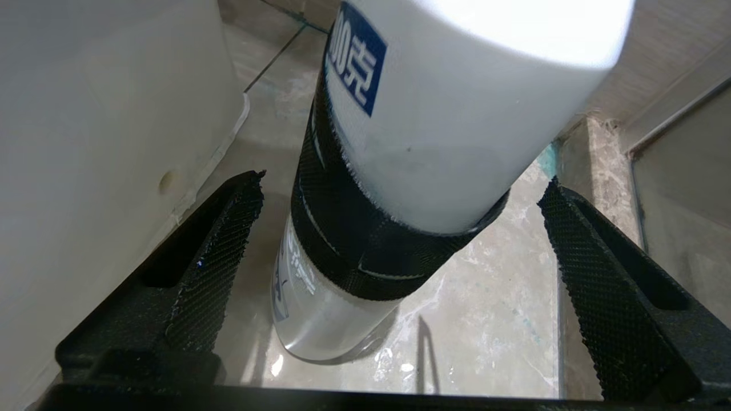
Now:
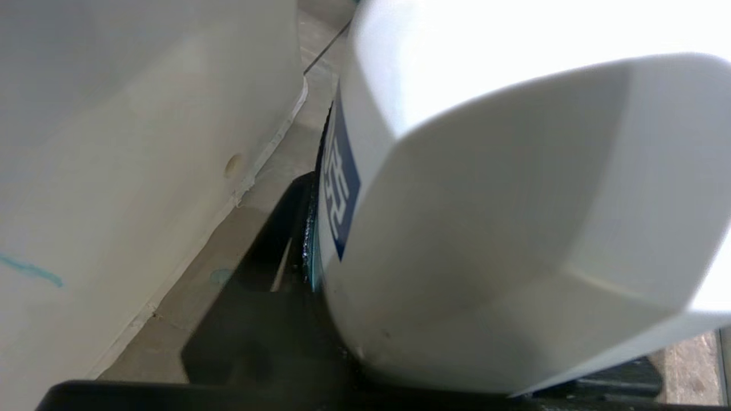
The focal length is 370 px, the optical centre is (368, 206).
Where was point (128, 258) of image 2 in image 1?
[54, 280]
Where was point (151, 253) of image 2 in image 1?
[81, 274]
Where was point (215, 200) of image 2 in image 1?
[152, 218]
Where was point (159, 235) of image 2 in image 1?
[88, 255]
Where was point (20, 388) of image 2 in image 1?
out of view
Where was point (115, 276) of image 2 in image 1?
[39, 300]
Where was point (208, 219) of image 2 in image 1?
[147, 238]
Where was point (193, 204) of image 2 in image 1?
[127, 222]
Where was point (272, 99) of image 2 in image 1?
[207, 116]
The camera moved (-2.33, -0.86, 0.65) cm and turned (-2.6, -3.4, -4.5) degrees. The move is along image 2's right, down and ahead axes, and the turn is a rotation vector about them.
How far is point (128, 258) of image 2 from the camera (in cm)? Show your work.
In image 1: (54, 280)
Lens distortion: small
Without the rotation = (54, 280) rotated by (2.6, 3.4, 4.5) degrees = (88, 237)
Disparity in x = 88 − 128 = -40 px
Pixels from centre = 88 − 368 = -280 px
Depth = (focal length × move right − pixels from centre × move ahead) / disparity = (370 × (-2.33) − (-280) × 0.65) / (-40) = (-862.1 − (-182)) / (-40) = -680.1 / (-40) = 17.0 cm
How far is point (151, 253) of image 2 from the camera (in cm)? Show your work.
In image 1: (81, 274)
Lens distortion: small
Without the rotation = (81, 274) rotated by (2.6, 3.4, 4.5) degrees = (113, 234)
Disparity in x = 113 − 151 = -38 px
Pixels from centre = 113 − 368 = -255 px
Depth = (focal length × move right − pixels from centre × move ahead) / disparity = (370 × (-2.33) − (-255) × 0.65) / (-38) = (-862.1 − (-165.75)) / (-38) = -696.35 / (-38) = 18.3 cm
